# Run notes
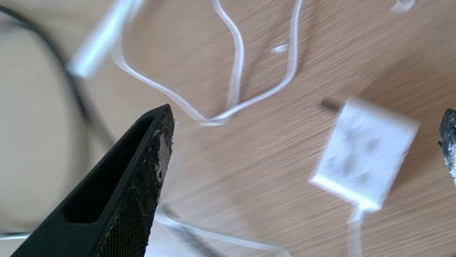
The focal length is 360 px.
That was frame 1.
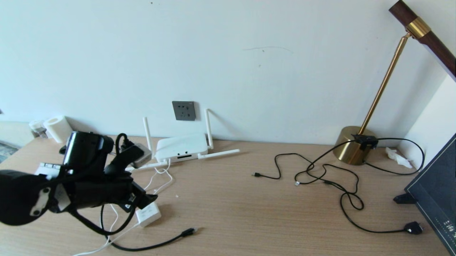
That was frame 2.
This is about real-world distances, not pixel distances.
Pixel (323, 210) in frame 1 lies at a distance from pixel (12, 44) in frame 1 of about 0.344 meters.
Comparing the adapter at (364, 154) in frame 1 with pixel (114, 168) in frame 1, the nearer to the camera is pixel (114, 168) in frame 1.
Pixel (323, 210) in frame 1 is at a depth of 0.256 meters.
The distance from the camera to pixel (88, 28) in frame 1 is 0.338 meters.
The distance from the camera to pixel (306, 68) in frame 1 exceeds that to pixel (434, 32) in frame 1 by 0.042 meters.
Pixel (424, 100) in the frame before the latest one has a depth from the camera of 0.219 meters.
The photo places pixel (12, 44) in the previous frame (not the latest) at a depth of 0.388 meters.
